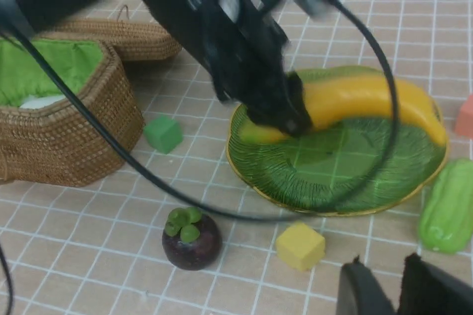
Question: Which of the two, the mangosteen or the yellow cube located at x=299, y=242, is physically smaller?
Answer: yellow cube

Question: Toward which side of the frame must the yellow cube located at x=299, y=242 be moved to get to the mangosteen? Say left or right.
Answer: left

